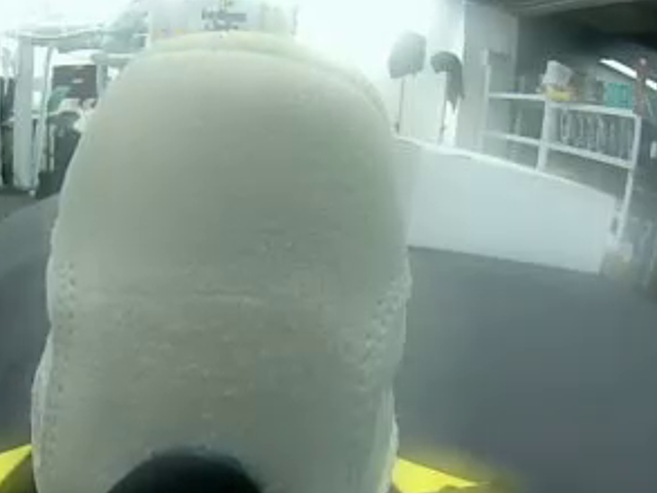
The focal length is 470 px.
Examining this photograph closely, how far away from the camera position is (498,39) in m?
4.94

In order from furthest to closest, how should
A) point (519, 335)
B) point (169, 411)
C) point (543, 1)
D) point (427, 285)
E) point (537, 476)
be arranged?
point (543, 1) > point (427, 285) > point (519, 335) > point (537, 476) > point (169, 411)

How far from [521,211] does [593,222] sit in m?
0.12

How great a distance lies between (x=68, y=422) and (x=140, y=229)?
32 mm

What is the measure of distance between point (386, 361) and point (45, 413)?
0.06m

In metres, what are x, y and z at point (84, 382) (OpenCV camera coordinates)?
(-0.034, 0.019, 0.059)

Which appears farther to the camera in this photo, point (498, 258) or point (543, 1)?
point (543, 1)

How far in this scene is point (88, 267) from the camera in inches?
2.35

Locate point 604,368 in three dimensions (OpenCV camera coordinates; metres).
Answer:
(0.191, 0.074, 0.273)

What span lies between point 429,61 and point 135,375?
207.14 inches

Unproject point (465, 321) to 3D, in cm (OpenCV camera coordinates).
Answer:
(9.4, 4.8, 30.7)

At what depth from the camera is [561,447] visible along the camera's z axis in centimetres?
18.4

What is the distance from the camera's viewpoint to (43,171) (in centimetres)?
204.2

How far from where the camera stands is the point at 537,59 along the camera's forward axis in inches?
190.18

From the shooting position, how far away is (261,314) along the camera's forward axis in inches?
2.43

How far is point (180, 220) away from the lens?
0.06 metres

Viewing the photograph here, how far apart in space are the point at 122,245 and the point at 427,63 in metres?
5.24

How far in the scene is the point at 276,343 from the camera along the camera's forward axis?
2.45 inches

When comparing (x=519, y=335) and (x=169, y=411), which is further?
(x=519, y=335)

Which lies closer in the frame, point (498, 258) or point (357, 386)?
point (357, 386)

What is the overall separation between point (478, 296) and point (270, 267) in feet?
1.08

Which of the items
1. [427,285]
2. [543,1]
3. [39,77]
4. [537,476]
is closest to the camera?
[537,476]

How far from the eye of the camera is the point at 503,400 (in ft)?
0.71
